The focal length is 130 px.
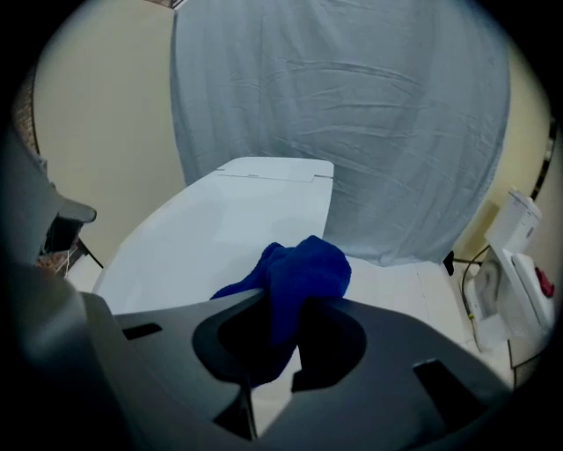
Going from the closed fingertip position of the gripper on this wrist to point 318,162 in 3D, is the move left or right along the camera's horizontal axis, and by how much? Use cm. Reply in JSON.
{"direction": "right", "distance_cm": 12.7}

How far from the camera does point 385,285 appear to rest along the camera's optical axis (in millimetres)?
593

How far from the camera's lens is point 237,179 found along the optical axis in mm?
359

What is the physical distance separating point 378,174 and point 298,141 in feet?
1.221

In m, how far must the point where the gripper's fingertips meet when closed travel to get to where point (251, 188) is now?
0.255

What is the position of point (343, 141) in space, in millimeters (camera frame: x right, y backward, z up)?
(241, -459, 326)

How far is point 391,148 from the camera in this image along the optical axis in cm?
39.9

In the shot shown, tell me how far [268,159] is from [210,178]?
0.717ft

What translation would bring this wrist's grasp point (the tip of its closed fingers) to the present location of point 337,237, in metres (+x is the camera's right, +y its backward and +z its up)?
(0.307, -0.599, -0.030)

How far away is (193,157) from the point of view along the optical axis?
0.790m

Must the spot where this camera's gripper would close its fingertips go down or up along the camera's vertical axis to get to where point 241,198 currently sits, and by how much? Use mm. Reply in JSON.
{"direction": "up", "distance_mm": 106}

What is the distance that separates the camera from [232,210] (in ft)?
0.836

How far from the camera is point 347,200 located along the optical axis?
0.579m

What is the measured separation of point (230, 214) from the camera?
0.245m

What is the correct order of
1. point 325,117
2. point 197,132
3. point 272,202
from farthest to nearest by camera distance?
point 197,132
point 325,117
point 272,202

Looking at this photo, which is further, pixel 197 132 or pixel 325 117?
pixel 197 132

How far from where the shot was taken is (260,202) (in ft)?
0.881

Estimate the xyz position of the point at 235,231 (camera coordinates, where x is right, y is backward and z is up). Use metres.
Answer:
(-0.080, -0.214, -0.015)

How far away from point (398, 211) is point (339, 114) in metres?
0.489

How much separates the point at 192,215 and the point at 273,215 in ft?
0.583

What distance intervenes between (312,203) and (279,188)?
9.2cm

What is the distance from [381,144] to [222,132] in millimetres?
780

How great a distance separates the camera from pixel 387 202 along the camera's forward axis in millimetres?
504

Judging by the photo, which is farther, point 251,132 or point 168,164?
point 168,164

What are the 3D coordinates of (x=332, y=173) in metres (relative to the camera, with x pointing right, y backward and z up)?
(0.143, -0.359, 0.141)

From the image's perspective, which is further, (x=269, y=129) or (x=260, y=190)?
(x=269, y=129)

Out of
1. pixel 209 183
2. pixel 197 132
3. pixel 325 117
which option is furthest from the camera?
pixel 197 132
